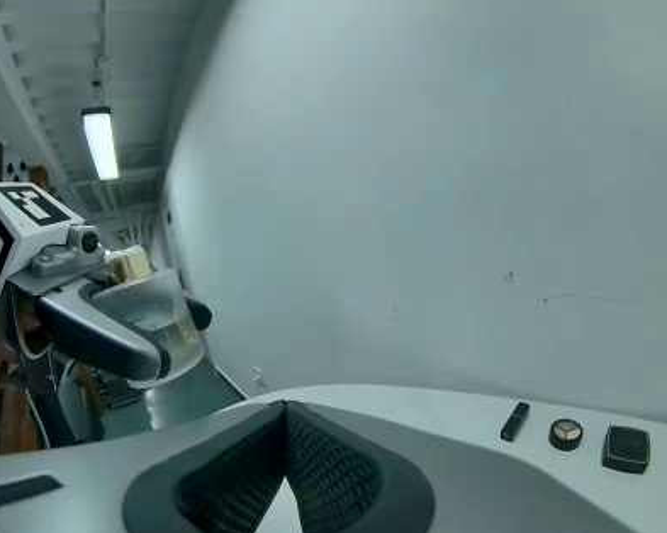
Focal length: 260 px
So how far away from us is point column 321, row 111 in this picture (centimetres)? Reply in plain English.
=> The camera sees point column 321, row 111 at a depth of 60.7 cm.
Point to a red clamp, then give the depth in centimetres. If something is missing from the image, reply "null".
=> null
What's the z-distance of point column 274, row 94 from the camera (centimetres)? Reply in plain English.
=> The depth of point column 274, row 94 is 72.7 cm.
Could you estimate how far the container located at column 160, row 323 is from the camera (centimetres)? Reply in plain English. If something is missing from the image, reply "null".
=> The depth of the container located at column 160, row 323 is 13.9 cm.
